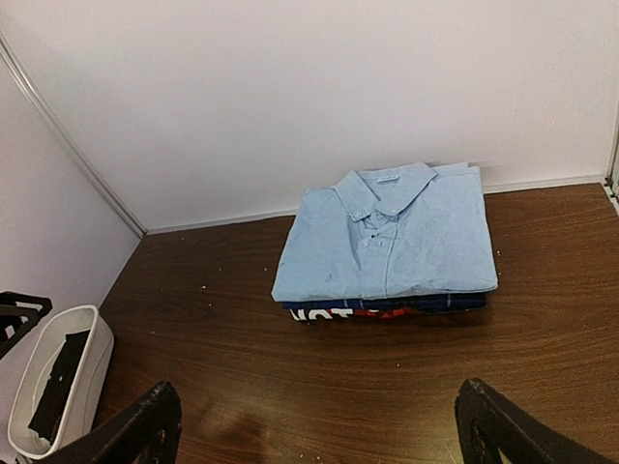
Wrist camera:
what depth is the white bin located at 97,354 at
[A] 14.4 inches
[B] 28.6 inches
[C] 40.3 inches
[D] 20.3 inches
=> D
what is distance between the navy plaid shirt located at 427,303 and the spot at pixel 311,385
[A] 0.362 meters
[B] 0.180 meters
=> B
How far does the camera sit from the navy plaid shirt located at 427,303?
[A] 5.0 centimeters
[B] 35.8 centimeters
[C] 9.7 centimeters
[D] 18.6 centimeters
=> B
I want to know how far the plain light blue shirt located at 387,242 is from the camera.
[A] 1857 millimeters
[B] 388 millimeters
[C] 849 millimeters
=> B
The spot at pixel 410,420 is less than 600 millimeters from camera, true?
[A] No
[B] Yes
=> B
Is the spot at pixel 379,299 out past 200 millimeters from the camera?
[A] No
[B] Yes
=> B
